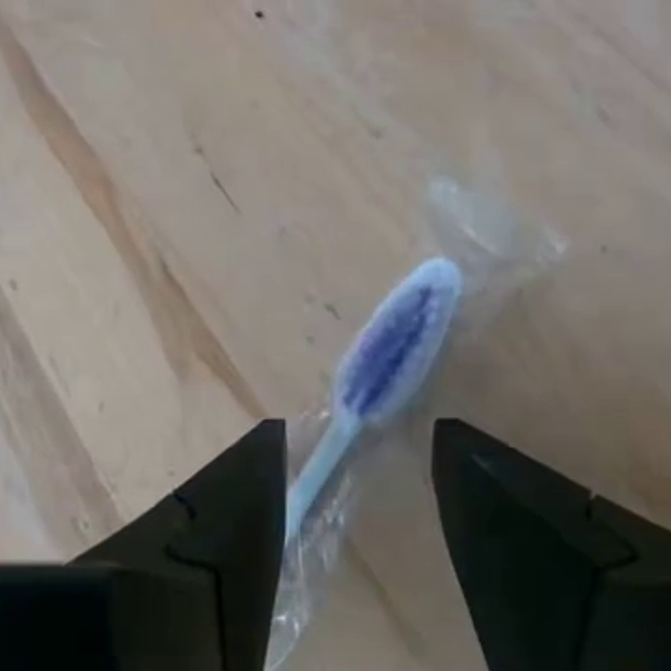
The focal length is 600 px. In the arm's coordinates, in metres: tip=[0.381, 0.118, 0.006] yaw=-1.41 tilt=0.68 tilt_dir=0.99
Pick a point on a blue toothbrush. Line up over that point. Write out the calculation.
Blue toothbrush: pixel (388, 360)
Where the gripper would land: (371, 438)
Gap right in the image ≈ 0.004 m
Gap up in the image ≈ 0.014 m
Image right, in the arm's axes = (cos(yaw), sin(yaw)) = (cos(-1.41), sin(-1.41)) = (0.160, -0.987)
Image up, in the arm's axes = (-sin(yaw), cos(yaw)) = (0.987, 0.160)
Move = gap right × image right + gap up × image up = 0.004 × (0.160, -0.987) + 0.014 × (0.987, 0.160) = (0.014, -0.002) m
Target = tip + move = (0.381, 0.118) + (0.014, -0.002) = (0.395, 0.116) m
Length of the move = √(0.014² + (-0.002)²) = 0.014 m
Already lined up (within 0.02 m)? 0.014 < 0.02, so yes
